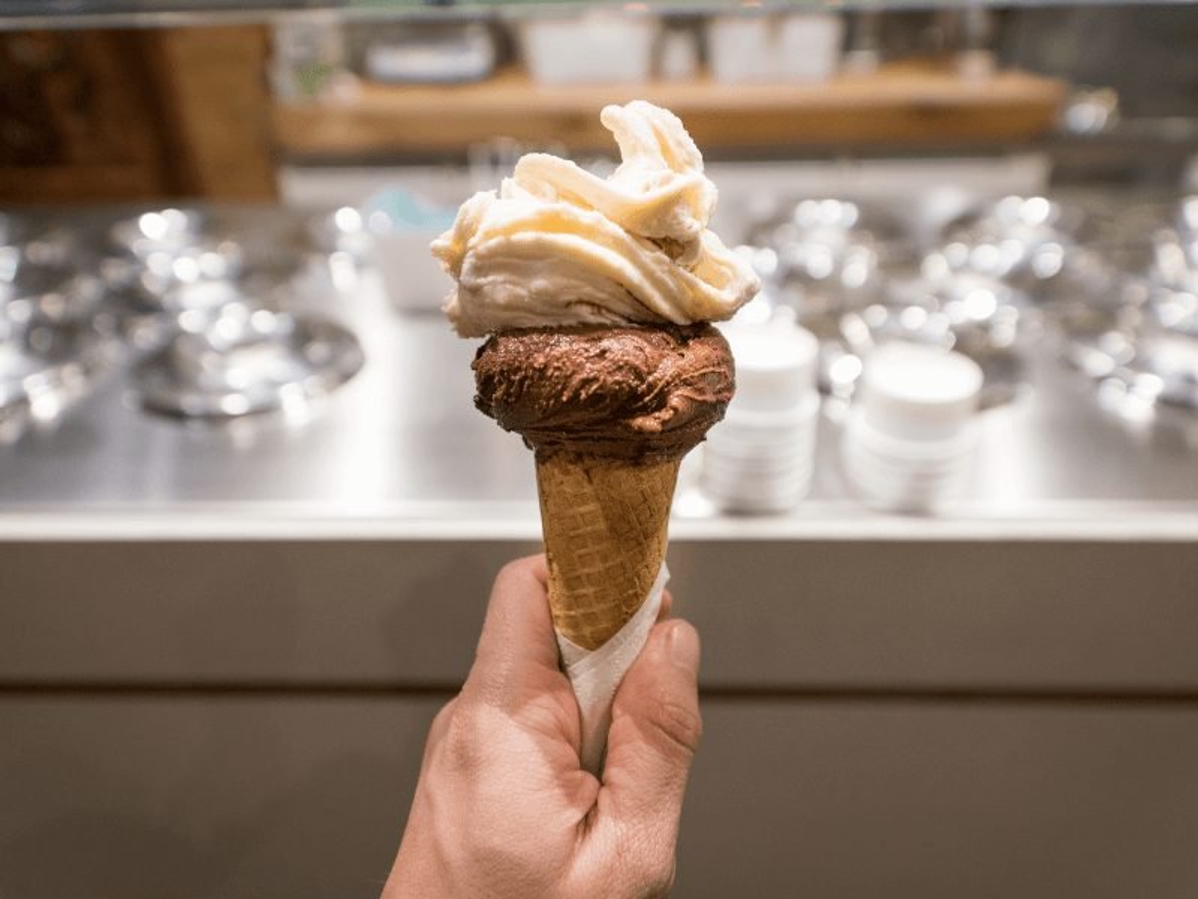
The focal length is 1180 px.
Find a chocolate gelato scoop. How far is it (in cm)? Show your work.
Location: (605, 387)
Edges: (476, 387), (731, 390)
Size in the image = √((731 - 476)² + (390 - 387)²) = 255 px
Physical size ≈ 6.7 cm
Depth = focal length · physical size / size in the image = 1180 · 6.7 / 255 = 31.0 cm
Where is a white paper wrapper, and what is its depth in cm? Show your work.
Location: (607, 673)
Edges: (583, 766), (662, 562)
Size in the image = √((662 - 583)² + (766 - 562)²) = 219 px
Physical size ≈ 6.4 cm
Depth = focal length · physical size / size in the image = 1180 · 6.4 / 219 = 34.5 cm
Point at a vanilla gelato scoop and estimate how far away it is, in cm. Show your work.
Location: (595, 238)
Edges: (448, 268), (709, 218)
Size in the image = √((709 - 448)² + (268 - 218)²) = 266 px
Physical size ≈ 7.2 cm
Depth = focal length · physical size / size in the image = 1180 · 7.2 / 266 = 31.9 cm
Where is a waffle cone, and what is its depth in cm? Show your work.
Location: (602, 538)
Edges: (589, 648), (611, 460)
Size in the image = √((611 - 589)² + (648 - 460)²) = 189 px
Physical size ≈ 5.4 cm
Depth = focal length · physical size / size in the image = 1180 · 5.4 / 189 = 33.7 cm
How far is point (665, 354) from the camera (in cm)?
31.8
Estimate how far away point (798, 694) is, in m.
0.485
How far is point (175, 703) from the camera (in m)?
0.492
